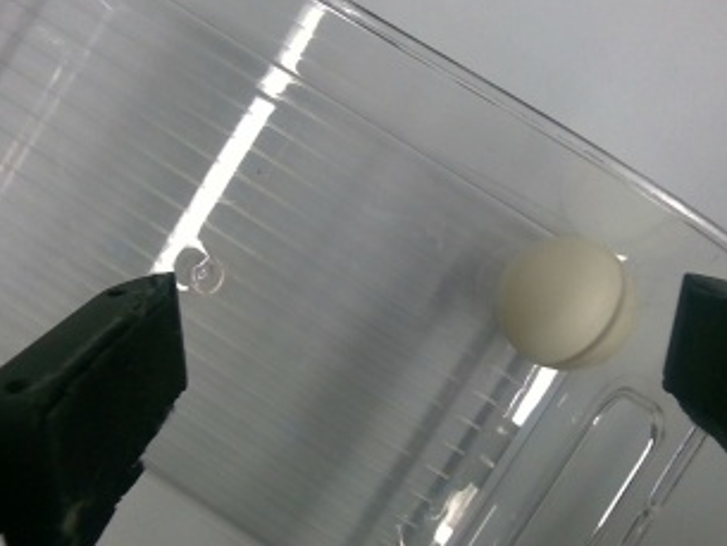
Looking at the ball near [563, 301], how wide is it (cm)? Approx. 3.4 centimeters.
